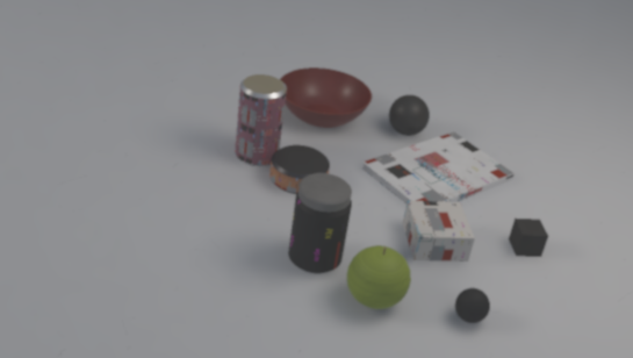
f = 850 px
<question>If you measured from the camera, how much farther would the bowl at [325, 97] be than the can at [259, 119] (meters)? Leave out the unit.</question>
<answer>0.23</answer>
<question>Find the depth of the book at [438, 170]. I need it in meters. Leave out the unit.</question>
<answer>1.29</answer>
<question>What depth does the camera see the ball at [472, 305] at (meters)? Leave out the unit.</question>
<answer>1.01</answer>
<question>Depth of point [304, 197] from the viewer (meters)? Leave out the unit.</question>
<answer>1.02</answer>
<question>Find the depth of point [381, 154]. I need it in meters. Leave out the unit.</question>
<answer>1.33</answer>
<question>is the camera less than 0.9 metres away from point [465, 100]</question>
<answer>No.</answer>
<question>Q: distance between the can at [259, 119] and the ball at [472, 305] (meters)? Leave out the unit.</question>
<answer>0.41</answer>
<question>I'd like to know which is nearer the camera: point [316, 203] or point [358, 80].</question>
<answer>point [316, 203]</answer>
